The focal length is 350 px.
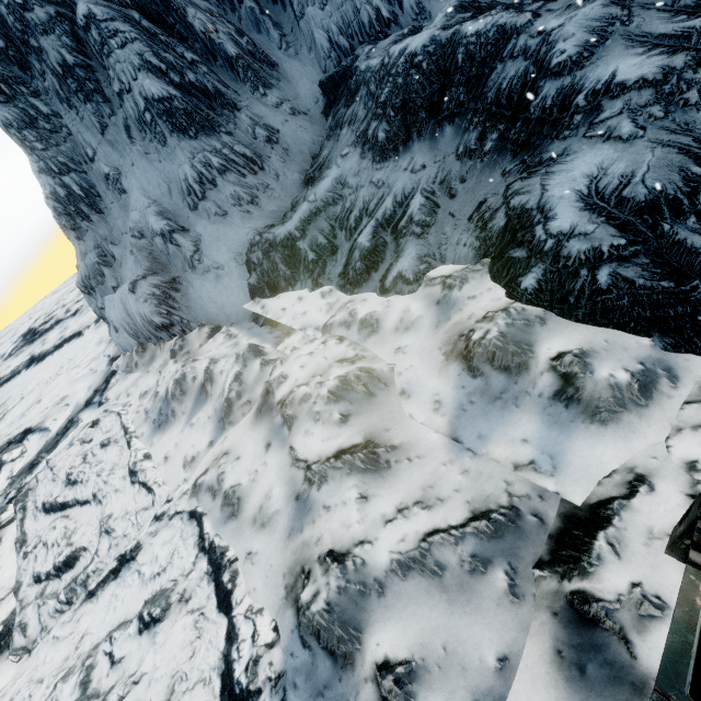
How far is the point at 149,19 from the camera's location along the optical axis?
42.2ft

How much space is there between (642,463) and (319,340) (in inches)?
273

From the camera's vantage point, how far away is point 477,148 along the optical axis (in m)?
8.59

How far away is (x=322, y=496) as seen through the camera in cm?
624

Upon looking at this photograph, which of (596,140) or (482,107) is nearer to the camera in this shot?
(596,140)

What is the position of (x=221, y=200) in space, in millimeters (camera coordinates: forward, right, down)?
(13703, -5032, -5845)

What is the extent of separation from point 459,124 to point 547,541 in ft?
31.3

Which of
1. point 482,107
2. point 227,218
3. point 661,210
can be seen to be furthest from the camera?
point 227,218

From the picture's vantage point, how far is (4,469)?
13422 millimetres

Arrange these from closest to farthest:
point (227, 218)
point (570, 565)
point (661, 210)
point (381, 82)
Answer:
point (570, 565)
point (661, 210)
point (381, 82)
point (227, 218)

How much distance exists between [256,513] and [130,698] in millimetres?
3339

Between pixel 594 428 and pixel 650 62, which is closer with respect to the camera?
pixel 594 428

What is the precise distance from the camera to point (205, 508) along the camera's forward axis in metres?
7.80

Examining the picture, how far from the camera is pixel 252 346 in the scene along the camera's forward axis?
1023cm

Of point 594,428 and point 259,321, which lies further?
point 259,321

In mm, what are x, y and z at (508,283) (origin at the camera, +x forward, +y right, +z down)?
(6965, 3145, -1339)

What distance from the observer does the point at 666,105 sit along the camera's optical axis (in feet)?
19.2

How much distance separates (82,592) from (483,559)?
890 cm

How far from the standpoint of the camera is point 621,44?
21.7ft

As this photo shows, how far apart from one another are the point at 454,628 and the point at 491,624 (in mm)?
461

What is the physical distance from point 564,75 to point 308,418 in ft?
28.7

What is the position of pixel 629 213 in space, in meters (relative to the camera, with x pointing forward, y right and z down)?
(5.67, 4.51, -2.22)

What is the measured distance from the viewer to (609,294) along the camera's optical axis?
18.4 feet
